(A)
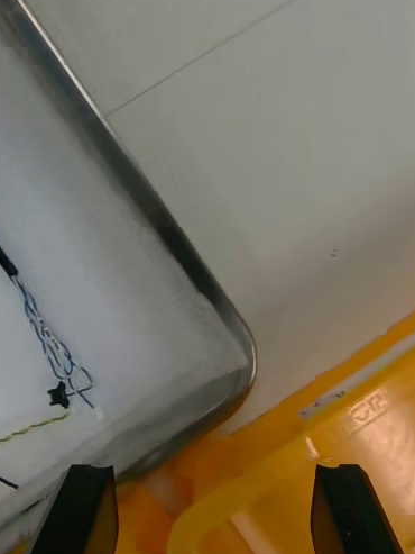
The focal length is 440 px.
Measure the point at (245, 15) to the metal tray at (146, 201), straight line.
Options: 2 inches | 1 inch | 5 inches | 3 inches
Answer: 5 inches
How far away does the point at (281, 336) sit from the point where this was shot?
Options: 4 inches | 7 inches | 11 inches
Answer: 11 inches
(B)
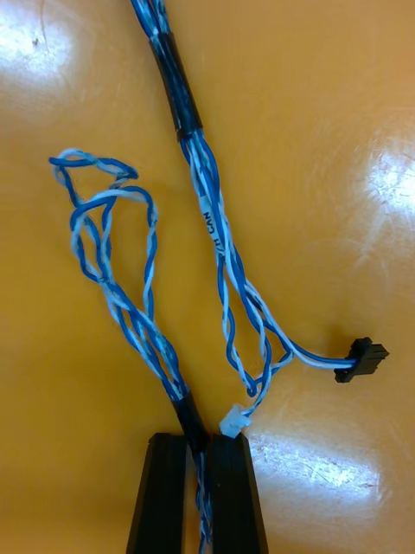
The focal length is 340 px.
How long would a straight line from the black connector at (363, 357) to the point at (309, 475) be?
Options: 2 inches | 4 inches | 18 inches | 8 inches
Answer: 2 inches
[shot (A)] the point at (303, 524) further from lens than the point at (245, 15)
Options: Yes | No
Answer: Yes
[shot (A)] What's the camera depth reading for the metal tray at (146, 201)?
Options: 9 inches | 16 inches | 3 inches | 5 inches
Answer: 9 inches
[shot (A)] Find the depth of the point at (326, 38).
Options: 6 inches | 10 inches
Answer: 10 inches
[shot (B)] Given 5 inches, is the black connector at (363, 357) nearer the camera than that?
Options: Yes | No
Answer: Yes
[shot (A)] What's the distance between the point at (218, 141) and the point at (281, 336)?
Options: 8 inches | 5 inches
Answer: 5 inches
